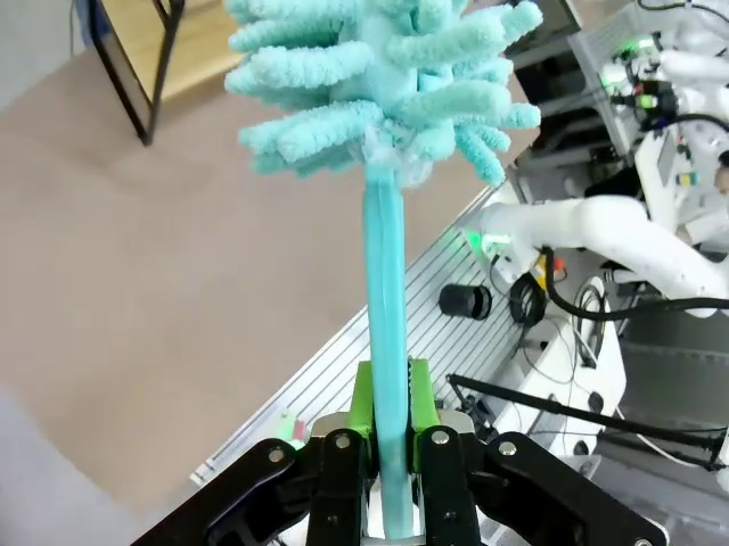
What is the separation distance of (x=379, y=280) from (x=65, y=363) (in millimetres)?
558

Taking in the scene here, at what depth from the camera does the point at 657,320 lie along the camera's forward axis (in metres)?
3.081

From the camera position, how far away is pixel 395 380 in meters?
0.111

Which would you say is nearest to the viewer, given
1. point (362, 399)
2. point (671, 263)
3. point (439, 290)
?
point (362, 399)

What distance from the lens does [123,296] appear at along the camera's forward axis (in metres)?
0.499

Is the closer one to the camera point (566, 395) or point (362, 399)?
point (362, 399)

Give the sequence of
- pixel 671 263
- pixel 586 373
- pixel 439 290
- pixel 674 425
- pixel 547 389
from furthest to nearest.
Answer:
pixel 674 425, pixel 586 373, pixel 547 389, pixel 439 290, pixel 671 263

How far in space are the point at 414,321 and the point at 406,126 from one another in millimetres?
875

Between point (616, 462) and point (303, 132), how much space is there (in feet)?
10.639

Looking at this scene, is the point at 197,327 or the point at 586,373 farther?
the point at 586,373

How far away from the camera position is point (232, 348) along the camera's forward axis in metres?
0.587

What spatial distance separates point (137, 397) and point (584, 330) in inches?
47.36

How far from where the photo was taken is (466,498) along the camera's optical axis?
8.0 cm

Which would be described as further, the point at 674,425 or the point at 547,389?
the point at 674,425

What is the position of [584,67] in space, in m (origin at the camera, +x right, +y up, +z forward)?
(0.966, 0.942, 1.483)

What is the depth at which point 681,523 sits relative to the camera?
1685mm

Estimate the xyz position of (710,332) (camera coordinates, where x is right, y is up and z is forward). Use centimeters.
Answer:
(282.3, -43.5, 253.6)

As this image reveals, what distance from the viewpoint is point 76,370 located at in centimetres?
46.4

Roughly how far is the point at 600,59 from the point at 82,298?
206.4 cm

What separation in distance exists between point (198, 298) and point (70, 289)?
19.0cm

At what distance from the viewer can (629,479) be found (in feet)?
7.314

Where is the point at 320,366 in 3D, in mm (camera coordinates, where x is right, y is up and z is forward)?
(-93, -176, 818)

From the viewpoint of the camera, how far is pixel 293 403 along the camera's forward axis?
2.579 ft
